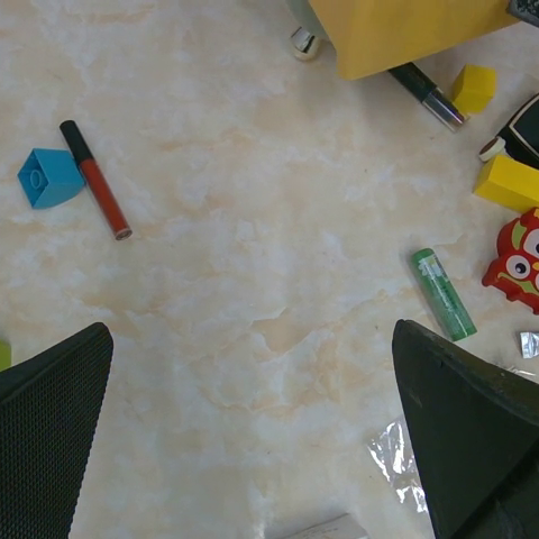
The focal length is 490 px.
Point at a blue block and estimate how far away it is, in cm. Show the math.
Position in the image: (49, 176)
Opposite edges: (36, 149), (62, 202)
Apparent size = √((62 - 36)² + (202 - 149)²) = 59 px
Physical size ≈ 4.1 cm
Distance from the camera = focal length × physical size / apparent size = 490 × 4.1 / 59 = 34.1 cm
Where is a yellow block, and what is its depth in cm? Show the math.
Position in the image: (515, 185)
Opposite edges: (508, 207), (525, 165)
Apparent size = √((525 - 508)² + (207 - 165)²) = 45 px
Physical size ≈ 3.2 cm
Distance from the camera = focal length × physical size / apparent size = 490 × 3.2 / 45 = 34.8 cm
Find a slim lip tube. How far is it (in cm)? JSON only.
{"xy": [423, 90], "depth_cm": 39.2}
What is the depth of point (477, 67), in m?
0.382
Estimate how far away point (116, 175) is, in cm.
37.5
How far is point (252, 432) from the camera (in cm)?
32.8
